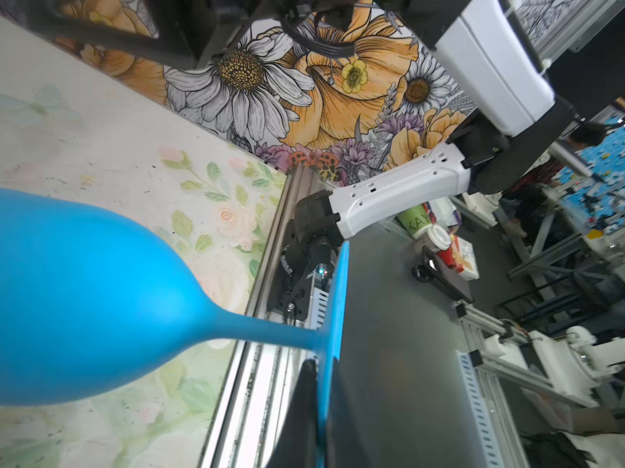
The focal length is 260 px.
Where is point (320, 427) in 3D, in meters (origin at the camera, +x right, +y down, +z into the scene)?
(0.002, 0.046, 0.069)

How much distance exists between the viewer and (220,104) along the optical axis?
2.100 feet

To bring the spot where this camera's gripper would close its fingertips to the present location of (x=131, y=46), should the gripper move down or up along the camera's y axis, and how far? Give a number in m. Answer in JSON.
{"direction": "up", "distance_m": 0.152}

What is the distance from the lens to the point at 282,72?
0.58m

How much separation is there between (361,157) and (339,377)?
26.00 inches

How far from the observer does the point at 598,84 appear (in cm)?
54.0

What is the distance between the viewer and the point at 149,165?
1.555 feet

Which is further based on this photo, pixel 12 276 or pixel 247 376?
pixel 247 376

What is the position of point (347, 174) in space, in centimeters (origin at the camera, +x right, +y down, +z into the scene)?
(9.7, -15.6, 72.6)

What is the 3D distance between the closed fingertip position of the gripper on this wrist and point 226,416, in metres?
0.30

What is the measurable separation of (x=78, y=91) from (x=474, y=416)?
0.94 m

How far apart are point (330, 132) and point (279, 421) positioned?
56.4 centimetres

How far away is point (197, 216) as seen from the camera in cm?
46.2

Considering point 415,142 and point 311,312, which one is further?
point 415,142

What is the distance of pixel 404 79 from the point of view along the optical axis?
558 mm

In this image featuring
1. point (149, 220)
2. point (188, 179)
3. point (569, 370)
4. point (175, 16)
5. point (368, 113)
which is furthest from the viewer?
point (569, 370)

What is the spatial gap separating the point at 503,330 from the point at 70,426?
880mm

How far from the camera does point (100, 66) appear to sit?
611mm

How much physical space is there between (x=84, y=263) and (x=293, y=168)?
67.0 centimetres

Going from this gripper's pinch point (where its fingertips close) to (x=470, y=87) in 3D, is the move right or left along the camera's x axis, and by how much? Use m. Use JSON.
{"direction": "right", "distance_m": 0.156}

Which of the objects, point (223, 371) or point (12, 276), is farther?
point (223, 371)

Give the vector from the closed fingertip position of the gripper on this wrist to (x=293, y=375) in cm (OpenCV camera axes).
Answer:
(-2.9, 14.3, 29.3)

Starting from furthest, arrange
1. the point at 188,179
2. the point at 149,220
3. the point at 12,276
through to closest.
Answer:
1. the point at 188,179
2. the point at 149,220
3. the point at 12,276

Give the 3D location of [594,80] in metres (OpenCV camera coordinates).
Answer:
(0.615, -0.313, 0.544)

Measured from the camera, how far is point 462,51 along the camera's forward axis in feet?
0.74

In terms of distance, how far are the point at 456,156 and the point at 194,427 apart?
446mm

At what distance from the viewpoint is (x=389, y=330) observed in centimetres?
52.5
